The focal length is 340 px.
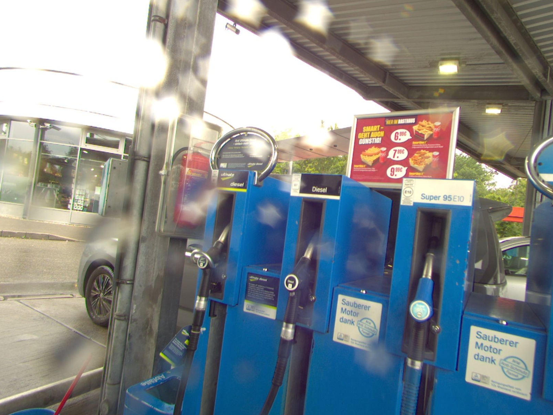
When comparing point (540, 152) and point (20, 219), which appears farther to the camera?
point (20, 219)

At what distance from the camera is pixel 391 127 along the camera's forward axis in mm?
1243

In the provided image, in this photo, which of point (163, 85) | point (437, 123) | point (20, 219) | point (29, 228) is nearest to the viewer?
point (437, 123)

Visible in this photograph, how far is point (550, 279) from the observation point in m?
1.27

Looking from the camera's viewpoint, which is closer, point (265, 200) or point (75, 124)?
point (265, 200)

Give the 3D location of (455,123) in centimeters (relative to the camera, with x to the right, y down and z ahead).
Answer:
(68, -30, 127)

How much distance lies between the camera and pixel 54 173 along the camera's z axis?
696 inches

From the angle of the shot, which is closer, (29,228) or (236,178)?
(236,178)

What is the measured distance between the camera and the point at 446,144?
1212 mm

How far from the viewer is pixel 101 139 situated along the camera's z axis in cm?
1524

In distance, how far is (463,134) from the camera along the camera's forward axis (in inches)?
49.4

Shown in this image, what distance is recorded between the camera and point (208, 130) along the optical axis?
6.60 ft

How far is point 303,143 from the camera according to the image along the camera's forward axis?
13986 mm

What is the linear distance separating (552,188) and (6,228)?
13.7 meters

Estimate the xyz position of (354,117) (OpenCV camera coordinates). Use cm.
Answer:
(31, -34, 134)

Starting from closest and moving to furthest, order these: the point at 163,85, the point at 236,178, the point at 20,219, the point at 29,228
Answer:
the point at 236,178 → the point at 163,85 → the point at 29,228 → the point at 20,219

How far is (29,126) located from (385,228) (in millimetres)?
17454

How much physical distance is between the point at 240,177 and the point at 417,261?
4.85 ft

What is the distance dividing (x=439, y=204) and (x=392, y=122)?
410 millimetres

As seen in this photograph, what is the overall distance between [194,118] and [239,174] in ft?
2.28

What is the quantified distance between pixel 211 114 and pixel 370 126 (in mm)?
926

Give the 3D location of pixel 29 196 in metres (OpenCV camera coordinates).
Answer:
(-9.21, -0.37, 13.27)

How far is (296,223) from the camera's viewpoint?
1624 mm
